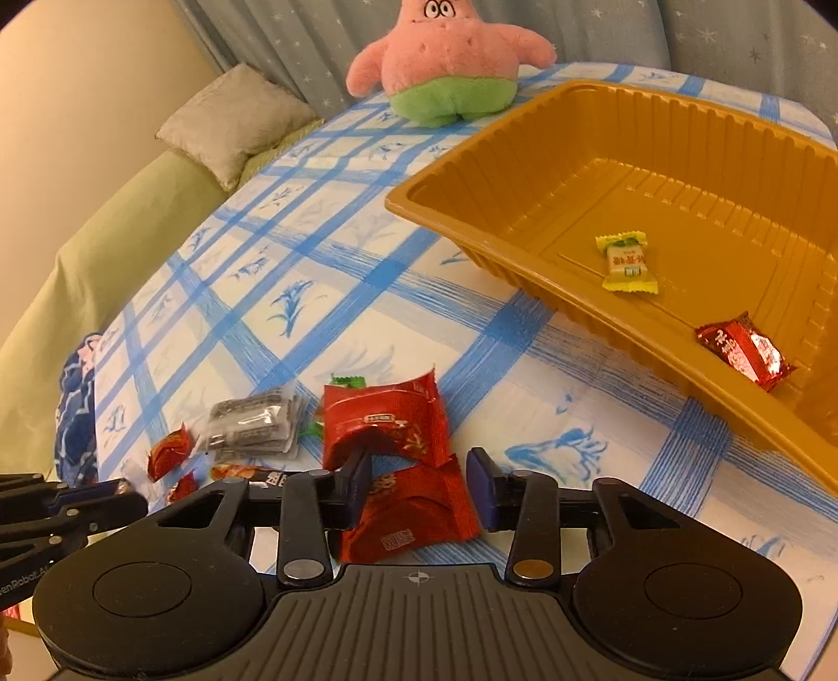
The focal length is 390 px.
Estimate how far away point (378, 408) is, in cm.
17.6
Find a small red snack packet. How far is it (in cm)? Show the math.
Pixel: (399, 419)
Endpoints: (325, 430), (446, 417)
Size in pixels = √((446 - 325)² + (430 - 417)²) = 122 px
True size ≈ 5.8 cm
Depth = focal length × true size / size in pixels = 390 × 5.8 / 122 = 18.5 cm
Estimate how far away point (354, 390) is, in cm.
19.4
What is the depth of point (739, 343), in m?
0.135
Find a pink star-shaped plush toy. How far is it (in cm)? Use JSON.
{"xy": [443, 65], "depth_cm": 33.3}
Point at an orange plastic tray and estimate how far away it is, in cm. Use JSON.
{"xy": [731, 197], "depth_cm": 19.0}
